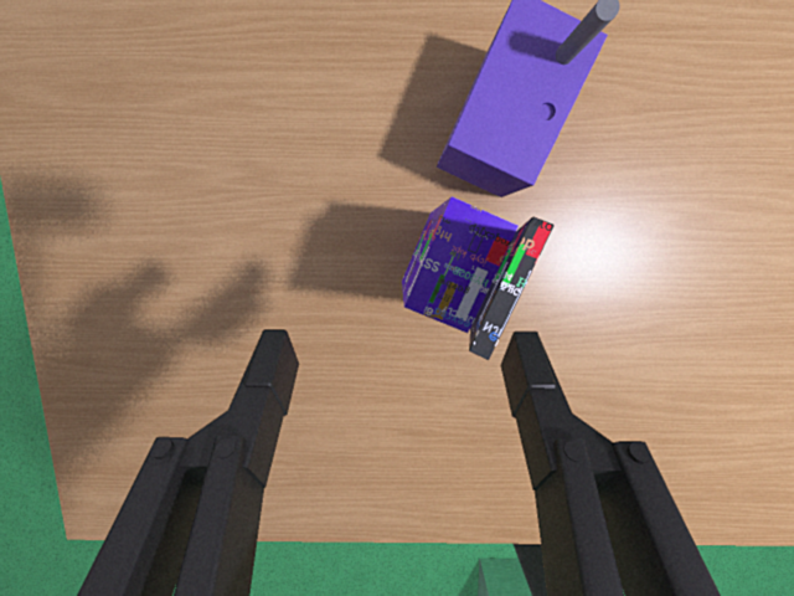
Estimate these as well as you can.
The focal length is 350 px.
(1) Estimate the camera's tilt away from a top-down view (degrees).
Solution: 10
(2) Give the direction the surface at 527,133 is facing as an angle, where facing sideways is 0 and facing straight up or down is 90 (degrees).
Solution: 90
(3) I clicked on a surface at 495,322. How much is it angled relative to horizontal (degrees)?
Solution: 13
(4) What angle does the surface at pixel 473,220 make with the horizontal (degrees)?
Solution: 0
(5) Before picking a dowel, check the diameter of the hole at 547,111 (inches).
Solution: 0.4
